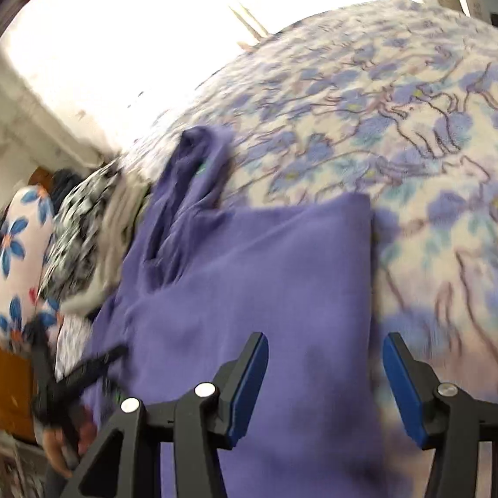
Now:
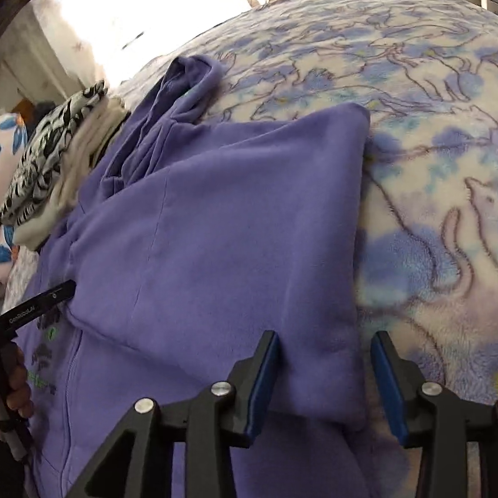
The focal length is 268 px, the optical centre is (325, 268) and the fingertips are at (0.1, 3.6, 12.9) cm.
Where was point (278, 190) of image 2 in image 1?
[300, 283]
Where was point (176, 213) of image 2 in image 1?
[219, 310]
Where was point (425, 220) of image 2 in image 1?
[422, 298]
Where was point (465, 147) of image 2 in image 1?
[456, 213]
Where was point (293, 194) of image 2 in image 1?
[313, 286]
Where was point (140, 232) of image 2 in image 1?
[189, 327]
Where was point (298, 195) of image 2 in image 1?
[317, 286]
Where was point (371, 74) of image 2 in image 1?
[366, 135]
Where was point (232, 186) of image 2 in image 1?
[262, 279]
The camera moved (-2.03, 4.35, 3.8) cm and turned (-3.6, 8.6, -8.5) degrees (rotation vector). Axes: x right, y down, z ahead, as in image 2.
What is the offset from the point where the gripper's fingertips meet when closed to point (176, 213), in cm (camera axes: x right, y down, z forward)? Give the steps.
Same point in image 1: (219, 310)
Lens distortion: too large to triangulate
Depth by eye ≈ 17.4 cm
Right of the camera ≈ -11.0 cm
Down from the camera ≈ -4.1 cm
Offset = (right, down, depth) - fingertips = (-11.0, -4.1, 17.4) - (0.1, 3.6, 12.9) = (-11.1, -7.7, 4.5) cm
Is that point where the fingertips would close? no
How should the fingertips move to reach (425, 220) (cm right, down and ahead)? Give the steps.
Same point in image 1: (422, 298)
Lens distortion: too large to triangulate
Depth by eye ≈ 13.9 cm
Right of the camera ≈ 5.6 cm
Down from the camera ≈ -2.6 cm
Offset = (right, down, depth) - fingertips = (5.6, -2.6, 13.9) - (0.1, 3.6, 12.9) = (5.5, -6.2, 1.0) cm
Is that point where the fingertips would close? no
